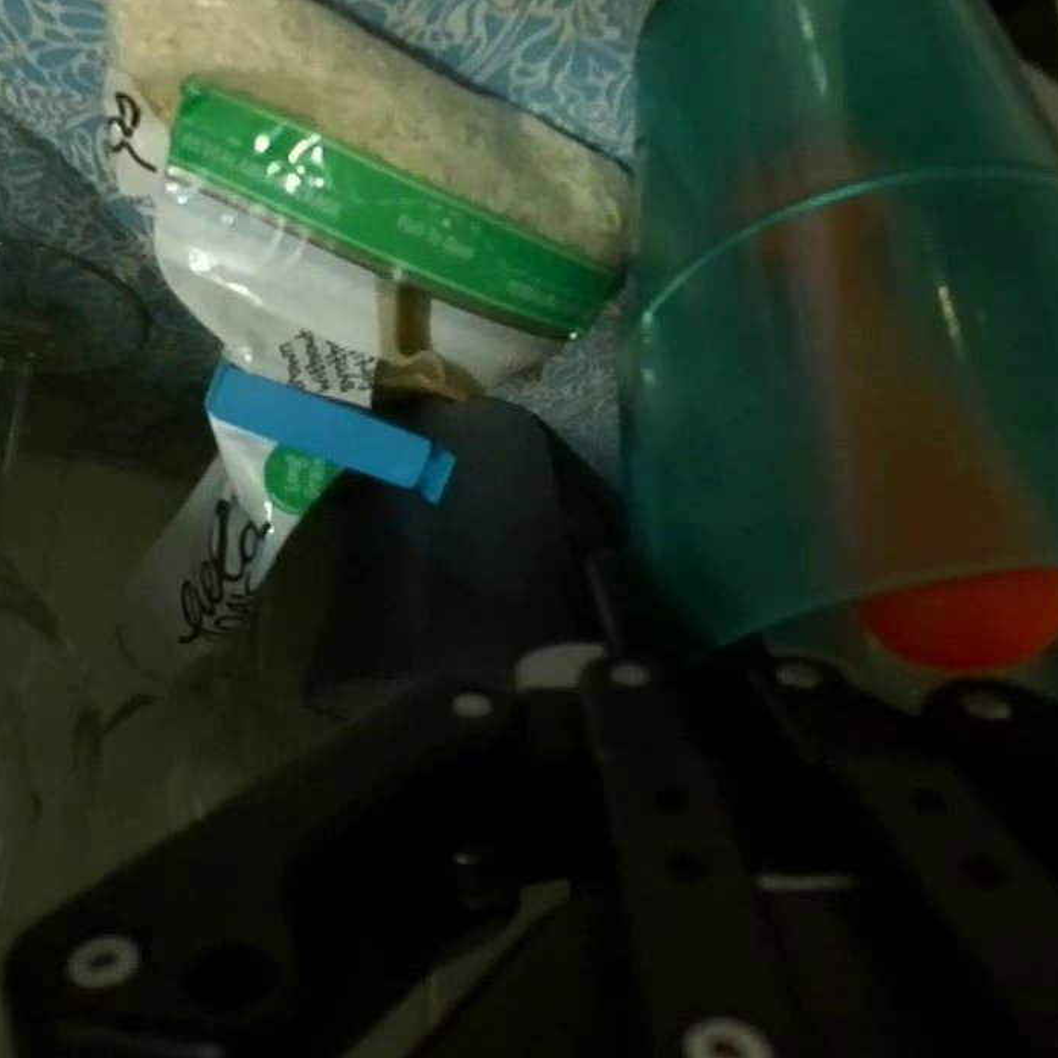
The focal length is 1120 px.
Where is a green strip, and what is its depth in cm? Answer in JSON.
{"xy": [381, 215], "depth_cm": 22.7}
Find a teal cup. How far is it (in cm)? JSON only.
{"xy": [952, 497], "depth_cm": 12.6}
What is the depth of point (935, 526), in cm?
12.5
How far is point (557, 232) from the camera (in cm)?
24.3
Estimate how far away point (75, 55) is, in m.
0.233
